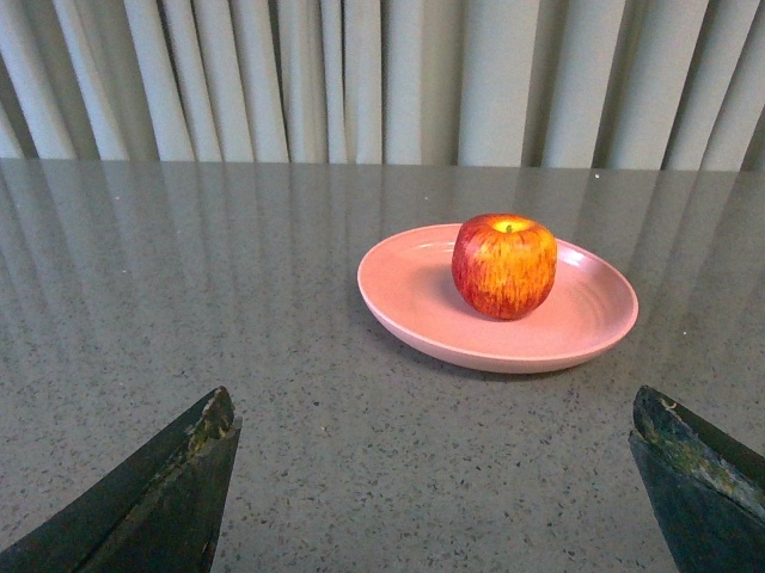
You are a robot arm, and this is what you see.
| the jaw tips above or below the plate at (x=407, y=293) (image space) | Below. |
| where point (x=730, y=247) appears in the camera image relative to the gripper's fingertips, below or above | Above. |
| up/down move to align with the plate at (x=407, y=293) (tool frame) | 114 mm down. |
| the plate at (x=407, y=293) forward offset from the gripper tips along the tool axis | 240 mm. |
